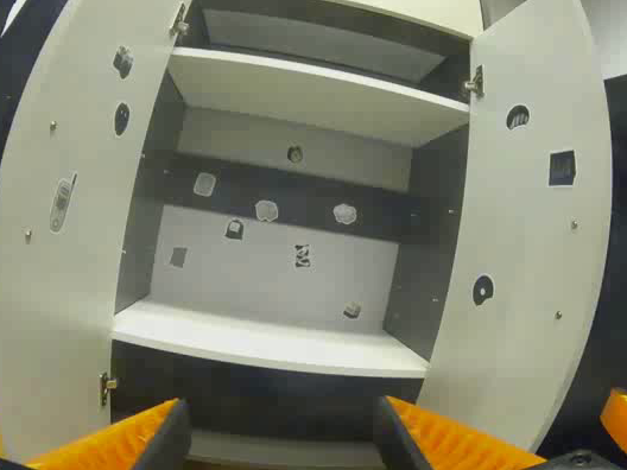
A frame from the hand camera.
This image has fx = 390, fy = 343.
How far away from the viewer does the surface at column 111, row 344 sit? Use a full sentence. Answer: From the viewpoint of this photo, the surface at column 111, row 344 is 45.1 centimeters away.
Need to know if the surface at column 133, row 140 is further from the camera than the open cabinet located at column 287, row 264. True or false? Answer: False.
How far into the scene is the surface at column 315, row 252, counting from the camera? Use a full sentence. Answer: The surface at column 315, row 252 appears at a camera distance of 79.0 centimeters.
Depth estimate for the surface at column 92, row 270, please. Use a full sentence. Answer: In this image, the depth of the surface at column 92, row 270 is roughly 37.1 centimeters.
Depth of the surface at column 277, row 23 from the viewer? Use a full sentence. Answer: The picture puts the surface at column 277, row 23 at a depth of 61.6 centimeters.
